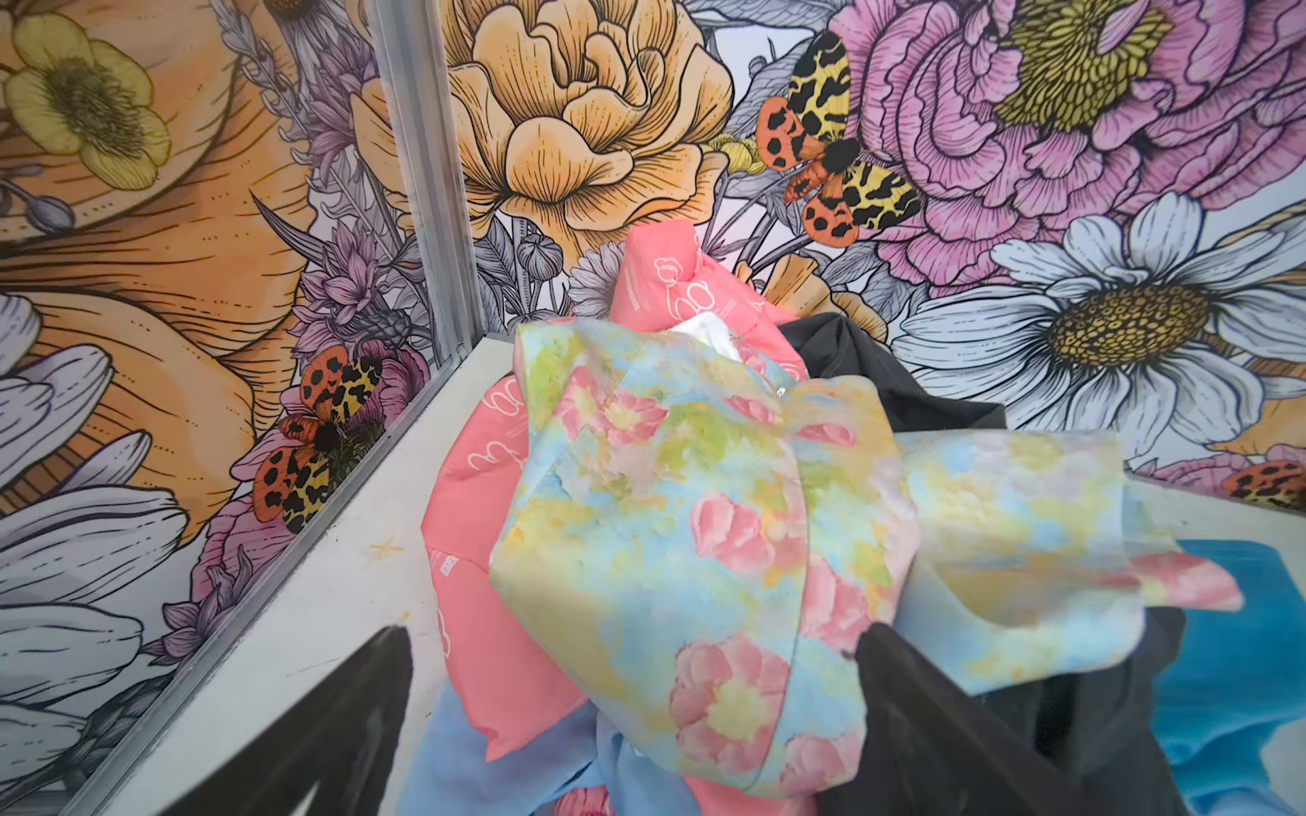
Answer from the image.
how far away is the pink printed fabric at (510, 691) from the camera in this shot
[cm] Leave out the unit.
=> 21.6
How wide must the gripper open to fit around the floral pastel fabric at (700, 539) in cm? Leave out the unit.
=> 15.2
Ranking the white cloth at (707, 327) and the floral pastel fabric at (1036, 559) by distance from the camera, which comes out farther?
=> white cloth
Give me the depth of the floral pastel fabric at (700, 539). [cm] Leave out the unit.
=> 18.0
